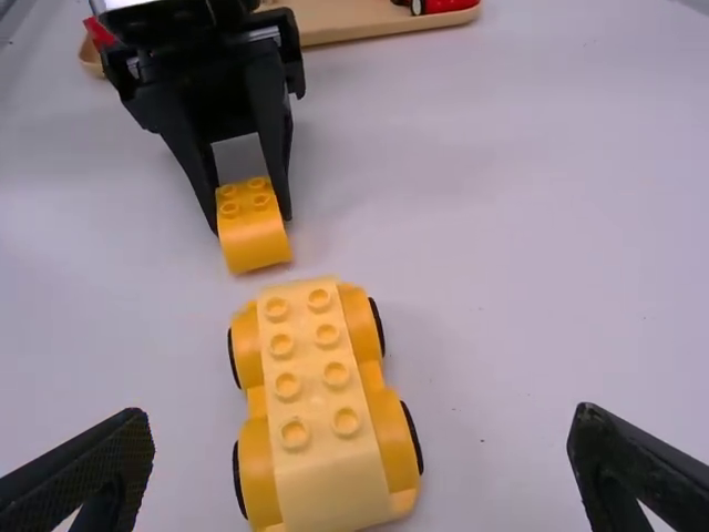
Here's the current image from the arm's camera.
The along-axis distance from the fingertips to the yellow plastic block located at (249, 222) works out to 13 cm.
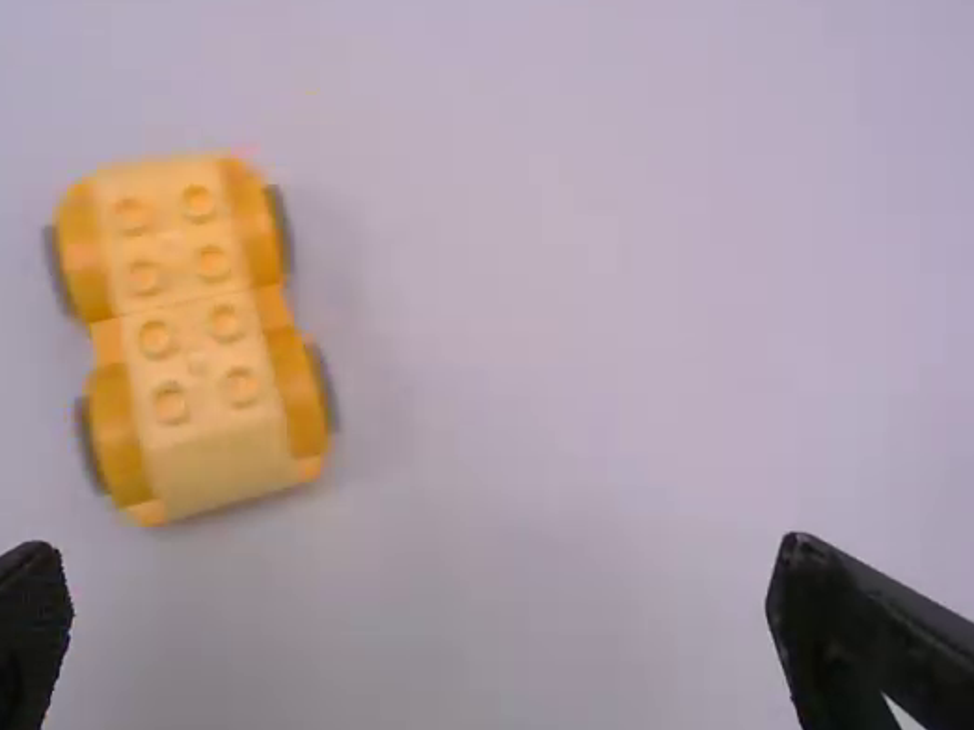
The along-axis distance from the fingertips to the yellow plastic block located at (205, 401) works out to 7 cm.
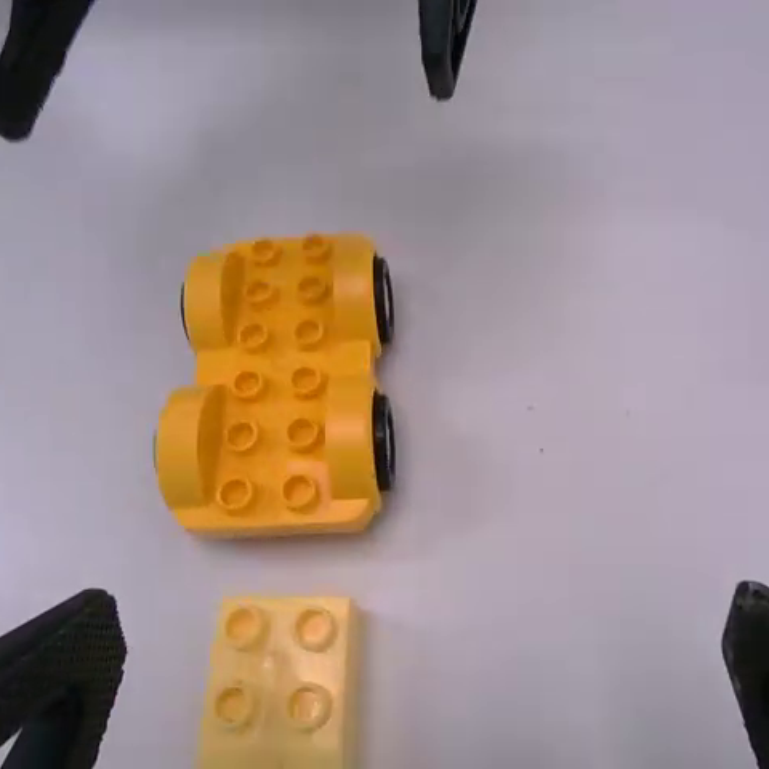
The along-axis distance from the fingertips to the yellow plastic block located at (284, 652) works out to 4 cm.
